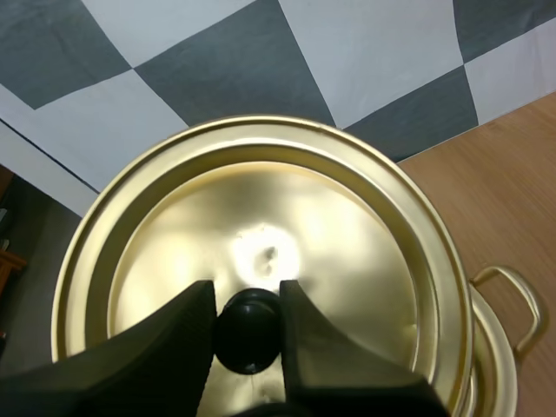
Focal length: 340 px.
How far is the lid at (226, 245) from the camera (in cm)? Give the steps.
Actual size ≈ 16.6 cm
Edges: (79, 226), (464, 276)
Apparent size = √((464 - 79)² + (276 - 226)²) = 388 px
Depth = focal length · actual size / apparent size = 340 · 16.6 / 388 = 14.5 cm
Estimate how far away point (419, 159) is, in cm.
41.8
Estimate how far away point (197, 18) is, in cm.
31.7
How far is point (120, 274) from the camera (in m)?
0.157
